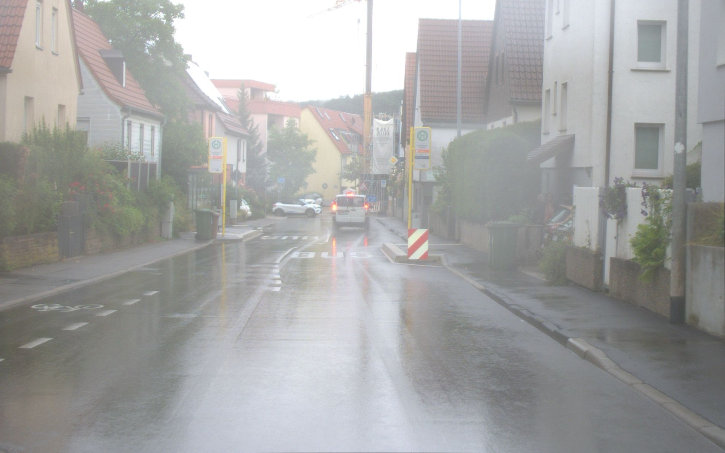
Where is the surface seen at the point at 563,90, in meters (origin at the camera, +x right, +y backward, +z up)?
(5.96, -37.87, 3.81)

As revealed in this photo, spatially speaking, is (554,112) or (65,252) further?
(554,112)

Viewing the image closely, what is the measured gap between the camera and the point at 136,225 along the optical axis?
3643 centimetres

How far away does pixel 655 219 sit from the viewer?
1690cm

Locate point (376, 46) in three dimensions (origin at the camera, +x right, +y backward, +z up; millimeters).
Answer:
(395, -31728, 4271)

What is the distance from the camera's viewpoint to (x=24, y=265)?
81.2 ft

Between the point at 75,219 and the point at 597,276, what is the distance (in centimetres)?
1414

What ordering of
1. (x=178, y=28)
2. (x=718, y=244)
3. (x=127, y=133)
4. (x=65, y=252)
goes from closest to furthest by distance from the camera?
(x=718, y=244) → (x=65, y=252) → (x=127, y=133) → (x=178, y=28)

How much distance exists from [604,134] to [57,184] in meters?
13.1

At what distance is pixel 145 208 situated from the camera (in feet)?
129

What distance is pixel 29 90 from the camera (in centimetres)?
3292

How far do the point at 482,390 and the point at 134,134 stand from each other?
21630 millimetres

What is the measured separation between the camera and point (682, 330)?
14.2 m

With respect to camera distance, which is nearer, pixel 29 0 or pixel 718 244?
pixel 718 244

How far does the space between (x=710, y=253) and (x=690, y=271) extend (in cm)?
50

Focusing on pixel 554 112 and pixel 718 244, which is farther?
pixel 554 112

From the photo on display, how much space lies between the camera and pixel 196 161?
60.6m

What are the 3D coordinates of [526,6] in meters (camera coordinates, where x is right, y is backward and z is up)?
(6.36, -49.59, 8.21)

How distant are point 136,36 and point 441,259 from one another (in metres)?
36.5

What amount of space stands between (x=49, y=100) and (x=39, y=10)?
2.56 metres

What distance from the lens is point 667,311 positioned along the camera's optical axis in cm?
1581

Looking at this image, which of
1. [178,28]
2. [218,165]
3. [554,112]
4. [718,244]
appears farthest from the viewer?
[178,28]

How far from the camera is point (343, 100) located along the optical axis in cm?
3182
